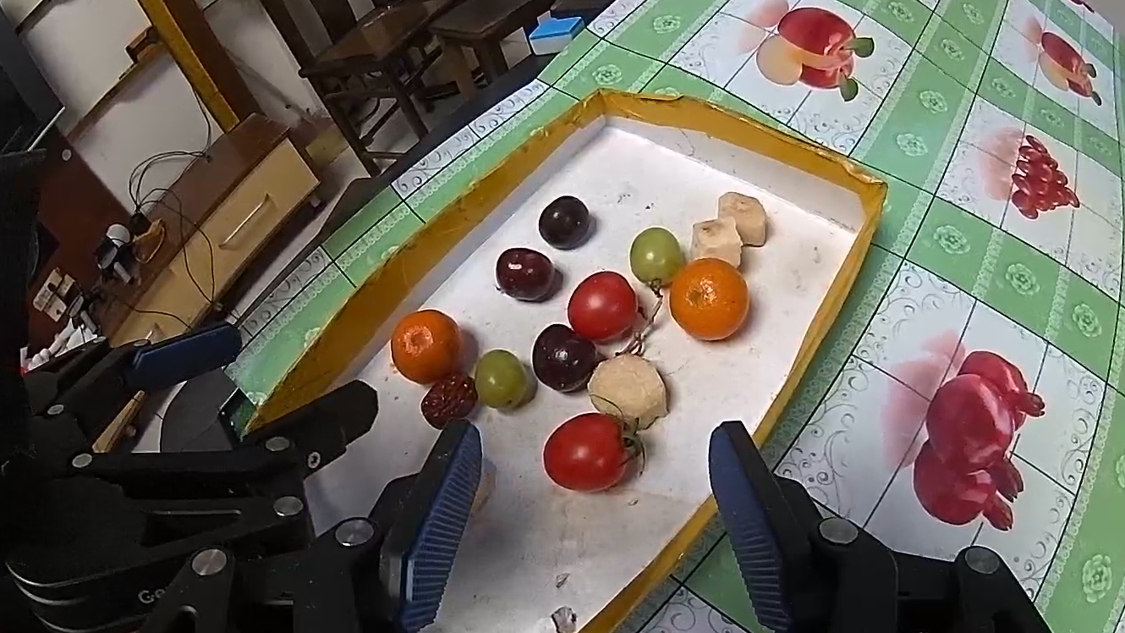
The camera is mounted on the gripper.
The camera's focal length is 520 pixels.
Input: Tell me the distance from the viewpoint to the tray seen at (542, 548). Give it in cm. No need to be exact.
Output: 20
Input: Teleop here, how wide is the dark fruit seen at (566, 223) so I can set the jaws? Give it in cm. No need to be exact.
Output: 3
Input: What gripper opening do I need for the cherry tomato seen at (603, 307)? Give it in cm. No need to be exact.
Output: 3
